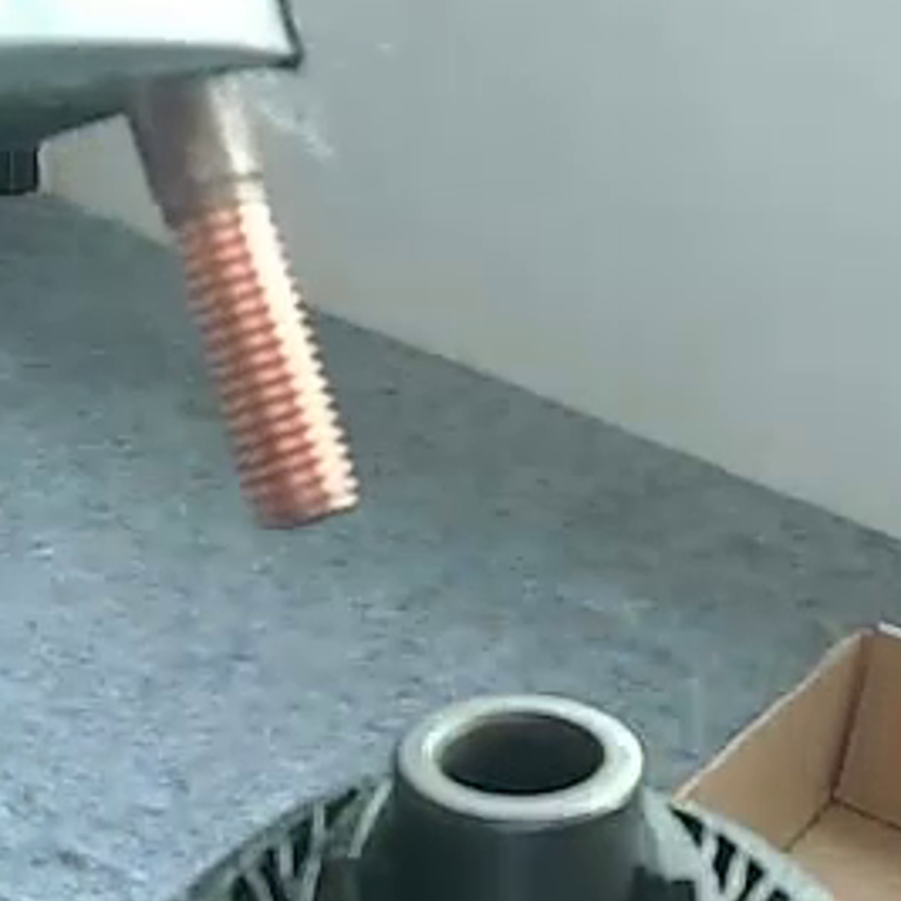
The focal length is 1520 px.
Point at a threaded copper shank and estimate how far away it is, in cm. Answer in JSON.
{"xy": [275, 403], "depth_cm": 13.0}
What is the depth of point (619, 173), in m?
0.546
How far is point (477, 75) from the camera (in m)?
0.570
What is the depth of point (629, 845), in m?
0.111
